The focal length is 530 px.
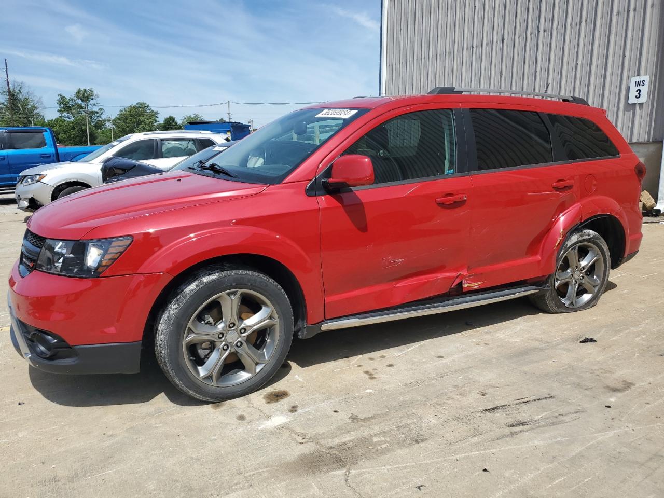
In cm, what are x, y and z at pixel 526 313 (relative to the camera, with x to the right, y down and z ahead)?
(170, 56, 464)

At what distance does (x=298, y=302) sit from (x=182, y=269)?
0.77 m

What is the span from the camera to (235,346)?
3.06 m

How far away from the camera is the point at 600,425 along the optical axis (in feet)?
9.27

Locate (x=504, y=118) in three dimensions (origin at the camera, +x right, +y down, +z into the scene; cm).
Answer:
(132, -100, 406)

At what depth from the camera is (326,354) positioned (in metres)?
3.81

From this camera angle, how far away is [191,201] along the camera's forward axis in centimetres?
298

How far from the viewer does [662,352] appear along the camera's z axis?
3758 millimetres

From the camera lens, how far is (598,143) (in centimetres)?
452

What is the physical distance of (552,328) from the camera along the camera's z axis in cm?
427

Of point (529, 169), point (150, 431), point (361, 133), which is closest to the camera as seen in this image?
point (150, 431)

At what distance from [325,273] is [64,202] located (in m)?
1.70

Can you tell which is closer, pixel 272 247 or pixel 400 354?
pixel 272 247

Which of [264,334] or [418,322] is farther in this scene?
[418,322]

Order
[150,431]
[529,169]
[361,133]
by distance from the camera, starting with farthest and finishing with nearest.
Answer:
[529,169] > [361,133] > [150,431]

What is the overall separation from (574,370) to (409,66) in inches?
474

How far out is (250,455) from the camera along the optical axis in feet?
8.48

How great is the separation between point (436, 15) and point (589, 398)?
39.5 feet

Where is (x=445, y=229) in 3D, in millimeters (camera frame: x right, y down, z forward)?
(778, -133, 3633)

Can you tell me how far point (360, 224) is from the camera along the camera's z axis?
331 centimetres

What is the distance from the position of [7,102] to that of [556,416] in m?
86.8

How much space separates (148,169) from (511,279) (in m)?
3.59

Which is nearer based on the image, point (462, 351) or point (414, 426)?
point (414, 426)
